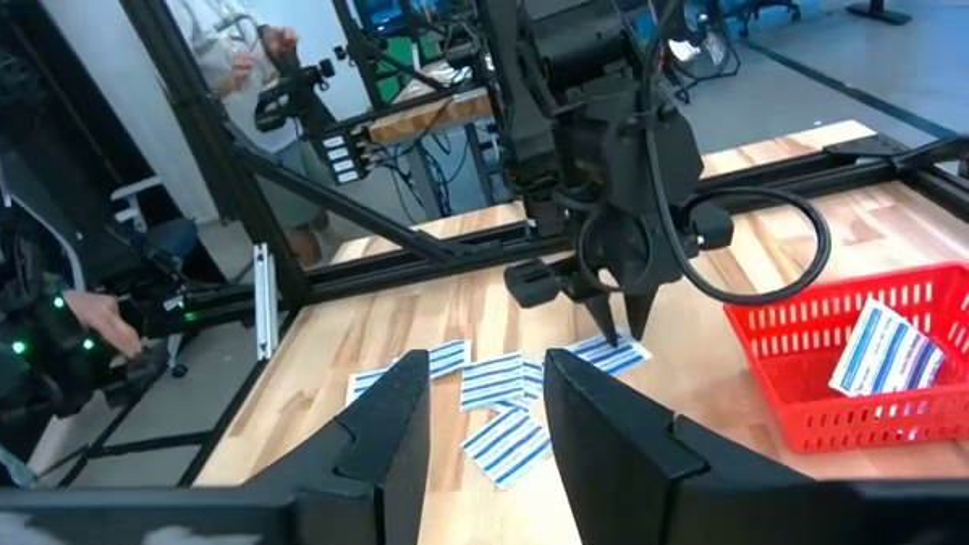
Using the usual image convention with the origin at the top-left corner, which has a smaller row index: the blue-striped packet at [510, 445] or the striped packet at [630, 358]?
the striped packet
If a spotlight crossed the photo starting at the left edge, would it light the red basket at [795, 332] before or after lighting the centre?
after
